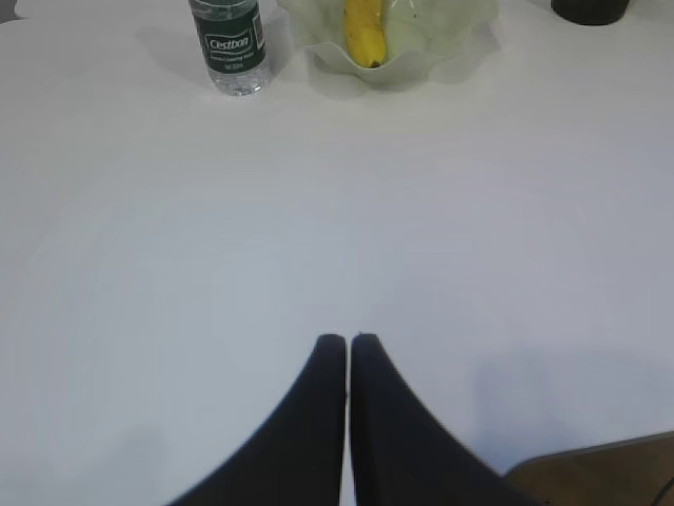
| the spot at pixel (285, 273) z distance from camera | 38.7 cm |
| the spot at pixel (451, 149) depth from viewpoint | 45.8 cm |
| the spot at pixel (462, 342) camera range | 34.9 cm |
